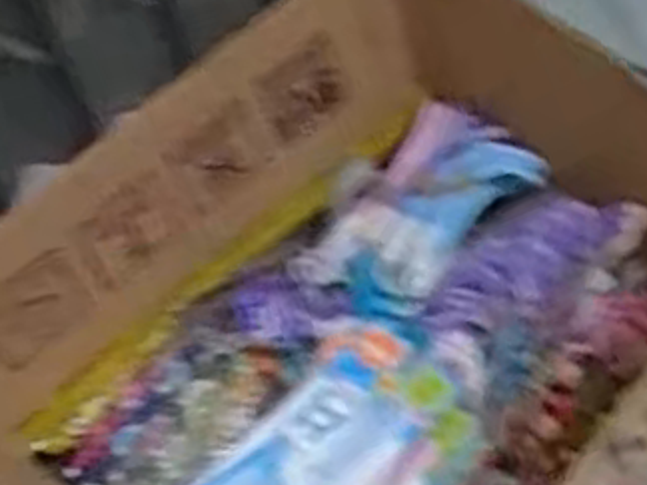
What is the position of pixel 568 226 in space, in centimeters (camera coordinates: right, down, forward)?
(15.1, -1.1, 78.2)

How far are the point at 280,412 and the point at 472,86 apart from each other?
24.1 centimetres

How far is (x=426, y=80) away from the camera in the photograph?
836mm

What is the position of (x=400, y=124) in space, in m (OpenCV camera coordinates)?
(0.052, -0.077, 0.854)

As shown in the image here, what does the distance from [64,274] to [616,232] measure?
31.9 centimetres

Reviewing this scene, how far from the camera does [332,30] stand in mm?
801

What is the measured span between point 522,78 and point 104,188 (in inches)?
10.10

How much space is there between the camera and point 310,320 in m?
0.823

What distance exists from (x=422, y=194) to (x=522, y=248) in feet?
0.321

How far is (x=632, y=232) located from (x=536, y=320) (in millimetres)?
81

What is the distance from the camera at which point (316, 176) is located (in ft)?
2.817

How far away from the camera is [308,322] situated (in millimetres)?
821

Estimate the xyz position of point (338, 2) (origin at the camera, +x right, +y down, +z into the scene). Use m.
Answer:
(0.012, -0.141, 0.785)

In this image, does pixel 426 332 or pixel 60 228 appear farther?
pixel 426 332

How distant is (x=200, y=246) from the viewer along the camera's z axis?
819 millimetres

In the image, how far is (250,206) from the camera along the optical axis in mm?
826

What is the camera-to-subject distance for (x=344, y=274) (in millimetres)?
860

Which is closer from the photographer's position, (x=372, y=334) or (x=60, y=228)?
(x=60, y=228)

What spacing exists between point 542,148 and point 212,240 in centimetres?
21.5

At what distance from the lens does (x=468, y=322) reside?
2.629ft
